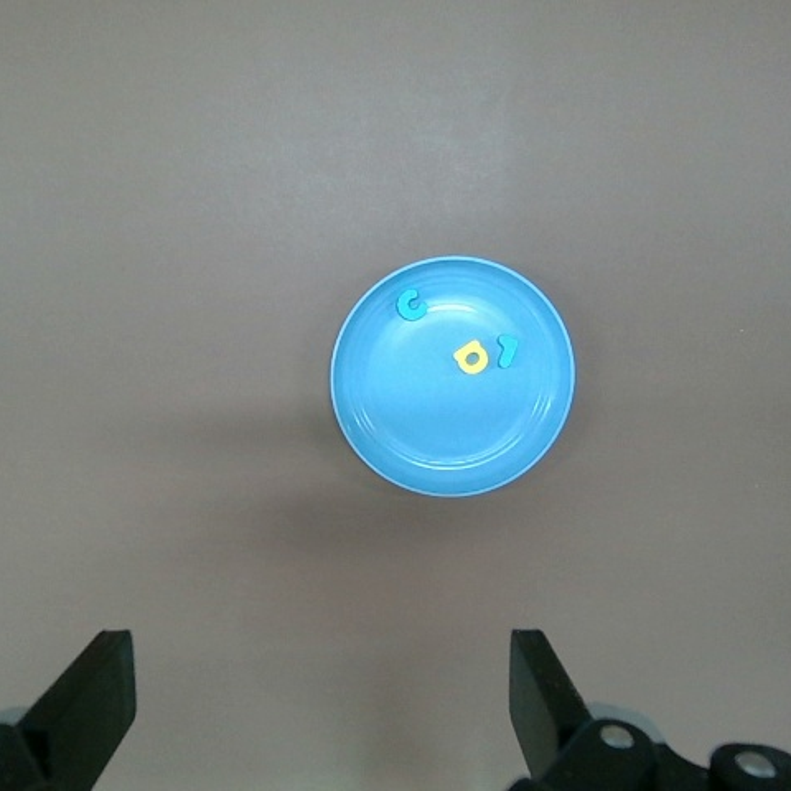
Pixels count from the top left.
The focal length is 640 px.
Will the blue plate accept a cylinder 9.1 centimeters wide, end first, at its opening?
Yes
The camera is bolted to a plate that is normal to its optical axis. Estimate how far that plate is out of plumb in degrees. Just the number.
79
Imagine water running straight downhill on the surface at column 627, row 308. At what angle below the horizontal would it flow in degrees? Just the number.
0
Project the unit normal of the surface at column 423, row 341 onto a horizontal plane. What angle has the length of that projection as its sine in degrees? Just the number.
1
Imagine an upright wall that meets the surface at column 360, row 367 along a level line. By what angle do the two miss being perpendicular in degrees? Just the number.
23
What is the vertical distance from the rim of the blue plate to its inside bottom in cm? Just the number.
1.8
